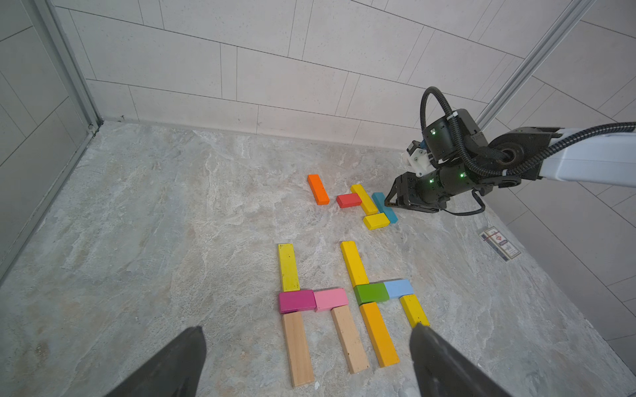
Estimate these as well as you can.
sideways move needed to align with the yellow bar @ column 286, row 248?
A. 1.7 inches left
B. 1.7 inches right
=> A.
The green block: left or right of the hand?
A. right
B. left
=> A.
How far forward of the tool tip is the yellow bar @ column 286, row 248, along the tool axis?
A. 5.6 inches
B. 11.0 inches
C. 21.5 inches
=> B.
What distance along the pointing axis separates the jaws from the green block?
A. 20.2 inches
B. 9.2 inches
=> B.
